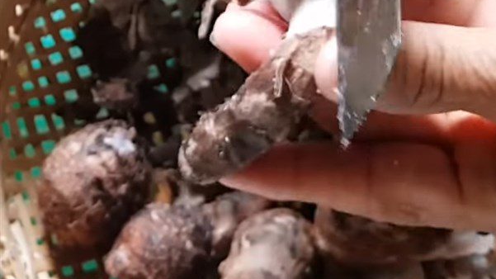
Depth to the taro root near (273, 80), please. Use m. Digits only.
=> 0.336
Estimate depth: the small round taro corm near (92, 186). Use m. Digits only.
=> 0.416
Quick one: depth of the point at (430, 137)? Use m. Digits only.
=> 0.393
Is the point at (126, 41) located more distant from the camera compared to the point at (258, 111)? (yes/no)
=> Yes.
